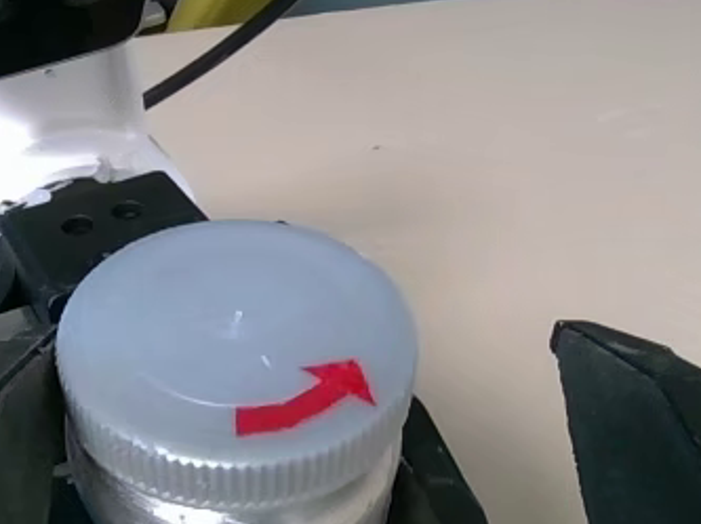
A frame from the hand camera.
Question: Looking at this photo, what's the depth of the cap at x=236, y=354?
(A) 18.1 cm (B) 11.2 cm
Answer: (B)

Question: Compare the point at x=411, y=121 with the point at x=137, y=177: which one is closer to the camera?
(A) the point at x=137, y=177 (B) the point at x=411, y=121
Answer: (A)

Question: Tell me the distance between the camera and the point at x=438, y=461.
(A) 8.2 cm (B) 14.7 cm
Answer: (B)

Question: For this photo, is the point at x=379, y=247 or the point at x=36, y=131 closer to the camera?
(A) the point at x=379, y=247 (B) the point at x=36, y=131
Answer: (B)

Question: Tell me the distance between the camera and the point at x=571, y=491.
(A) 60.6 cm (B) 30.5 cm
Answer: (B)

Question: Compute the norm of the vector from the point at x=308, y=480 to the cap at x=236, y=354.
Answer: 2.0 cm

